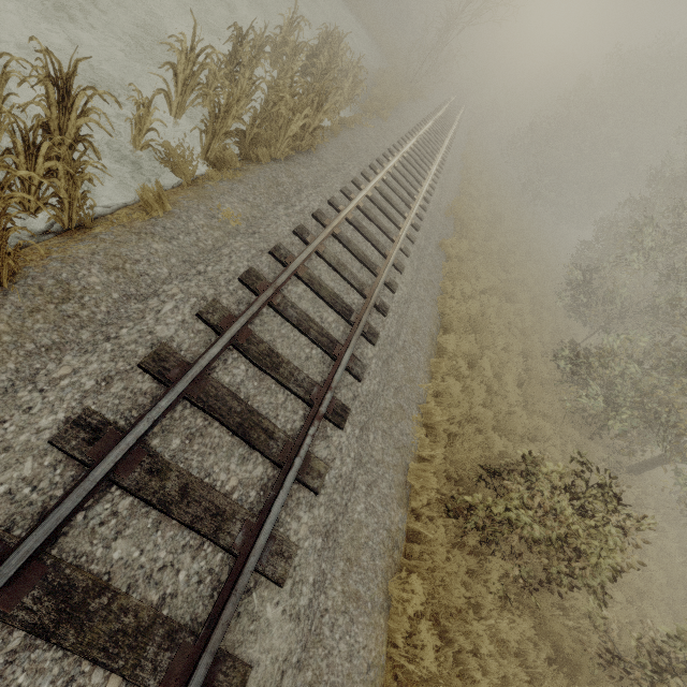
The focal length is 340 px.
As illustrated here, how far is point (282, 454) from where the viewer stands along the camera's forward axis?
4066 millimetres

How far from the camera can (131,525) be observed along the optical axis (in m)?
2.94

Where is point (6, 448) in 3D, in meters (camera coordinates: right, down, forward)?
(-2.65, 0.82, 2.71)

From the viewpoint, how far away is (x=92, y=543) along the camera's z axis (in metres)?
2.73

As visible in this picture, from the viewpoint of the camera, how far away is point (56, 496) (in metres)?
2.74

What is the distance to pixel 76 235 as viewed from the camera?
4.49 m

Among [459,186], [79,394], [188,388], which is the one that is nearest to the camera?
[79,394]

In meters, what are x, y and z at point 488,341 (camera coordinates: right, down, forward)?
(4.36, -0.05, 10.30)

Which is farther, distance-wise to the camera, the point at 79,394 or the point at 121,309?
the point at 121,309

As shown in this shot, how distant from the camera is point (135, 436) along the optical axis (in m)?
3.08

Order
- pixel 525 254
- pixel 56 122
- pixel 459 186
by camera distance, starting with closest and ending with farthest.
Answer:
pixel 56 122 → pixel 459 186 → pixel 525 254

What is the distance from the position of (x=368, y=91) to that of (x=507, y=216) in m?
12.3

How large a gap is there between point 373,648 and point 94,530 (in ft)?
10.6

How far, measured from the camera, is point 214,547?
3230 mm

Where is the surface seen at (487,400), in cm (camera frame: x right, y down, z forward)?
(383, 152, 910)

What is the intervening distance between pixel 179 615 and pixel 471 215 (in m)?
19.1

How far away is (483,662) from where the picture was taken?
4875 mm

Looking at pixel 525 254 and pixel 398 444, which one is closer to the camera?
pixel 398 444

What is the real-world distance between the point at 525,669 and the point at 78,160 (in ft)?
33.5

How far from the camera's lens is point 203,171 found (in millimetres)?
7160

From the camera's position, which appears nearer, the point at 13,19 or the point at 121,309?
the point at 121,309
